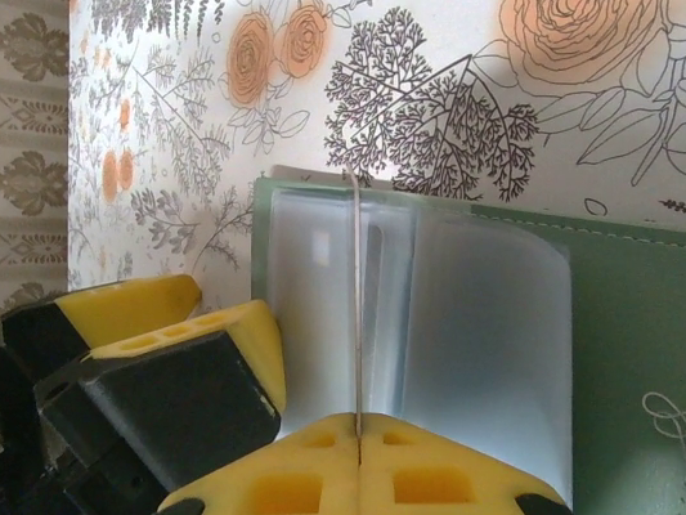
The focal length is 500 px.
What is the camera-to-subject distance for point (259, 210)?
0.196m

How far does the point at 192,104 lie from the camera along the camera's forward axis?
0.264m

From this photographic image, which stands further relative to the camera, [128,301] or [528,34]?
[128,301]

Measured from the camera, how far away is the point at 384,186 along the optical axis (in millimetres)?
156

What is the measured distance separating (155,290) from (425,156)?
0.161 m

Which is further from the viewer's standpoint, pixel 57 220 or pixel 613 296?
pixel 57 220

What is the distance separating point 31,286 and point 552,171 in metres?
0.589

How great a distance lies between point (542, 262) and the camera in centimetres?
10.4

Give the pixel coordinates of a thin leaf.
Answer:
[358,300]

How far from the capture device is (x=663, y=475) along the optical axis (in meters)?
0.094

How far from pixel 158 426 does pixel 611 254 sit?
117mm

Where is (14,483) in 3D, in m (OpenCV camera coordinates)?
(-0.088, 0.060, 0.136)

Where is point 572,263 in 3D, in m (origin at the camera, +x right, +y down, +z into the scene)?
(0.048, 0.001, 0.105)

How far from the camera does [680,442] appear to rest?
92 mm

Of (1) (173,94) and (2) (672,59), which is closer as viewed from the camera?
(2) (672,59)

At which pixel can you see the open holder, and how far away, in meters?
(658, 326), 0.093 meters

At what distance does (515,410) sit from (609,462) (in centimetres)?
2.0

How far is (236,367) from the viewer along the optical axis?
0.480 ft

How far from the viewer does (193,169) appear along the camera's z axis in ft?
0.869
